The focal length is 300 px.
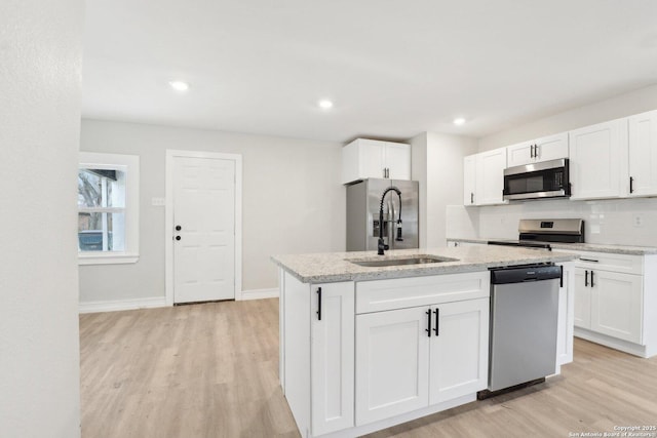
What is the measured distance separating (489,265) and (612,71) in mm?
2309

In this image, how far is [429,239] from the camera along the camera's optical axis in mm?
4285

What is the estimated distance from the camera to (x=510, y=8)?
1.85 m

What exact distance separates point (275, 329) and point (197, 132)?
9.56ft

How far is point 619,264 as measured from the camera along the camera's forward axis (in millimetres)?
2623

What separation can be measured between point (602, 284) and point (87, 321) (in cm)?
534

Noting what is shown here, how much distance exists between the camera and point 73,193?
3.66 ft

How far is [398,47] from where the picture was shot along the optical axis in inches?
89.0

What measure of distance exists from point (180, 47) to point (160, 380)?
2.46m

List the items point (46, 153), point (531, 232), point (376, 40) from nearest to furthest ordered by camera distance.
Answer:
point (46, 153) → point (376, 40) → point (531, 232)

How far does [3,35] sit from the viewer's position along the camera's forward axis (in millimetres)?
671

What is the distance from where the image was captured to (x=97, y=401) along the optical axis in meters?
1.90

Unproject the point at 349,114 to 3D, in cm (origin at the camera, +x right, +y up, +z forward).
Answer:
(26, 128, 364)

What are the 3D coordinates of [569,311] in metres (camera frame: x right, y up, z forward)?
(1.71, -0.66, 2.12)

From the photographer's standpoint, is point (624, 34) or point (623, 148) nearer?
point (624, 34)

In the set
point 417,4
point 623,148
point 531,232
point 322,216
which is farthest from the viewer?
point 322,216

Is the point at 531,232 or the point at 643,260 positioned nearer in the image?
the point at 643,260

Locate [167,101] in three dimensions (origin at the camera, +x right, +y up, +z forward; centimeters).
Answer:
(-174, 128, 323)

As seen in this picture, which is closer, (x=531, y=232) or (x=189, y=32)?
(x=189, y=32)

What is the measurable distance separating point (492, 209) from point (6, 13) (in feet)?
16.2

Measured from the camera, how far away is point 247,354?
2592 millimetres

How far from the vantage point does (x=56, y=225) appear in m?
0.98

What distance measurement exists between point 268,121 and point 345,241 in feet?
7.31
